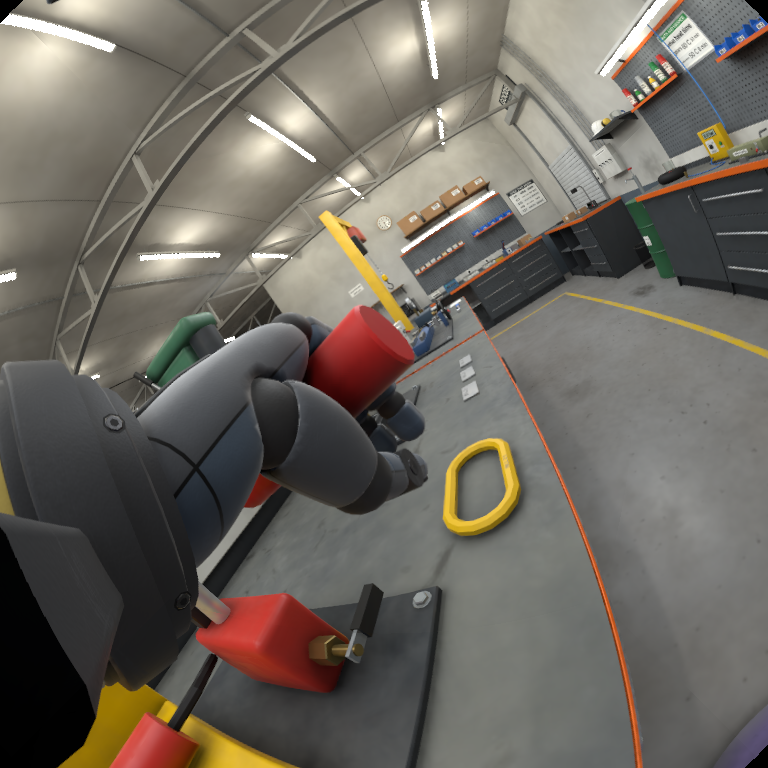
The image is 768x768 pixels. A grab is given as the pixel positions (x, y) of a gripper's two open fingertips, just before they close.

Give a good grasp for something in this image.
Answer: [[497, 477], [524, 464]]

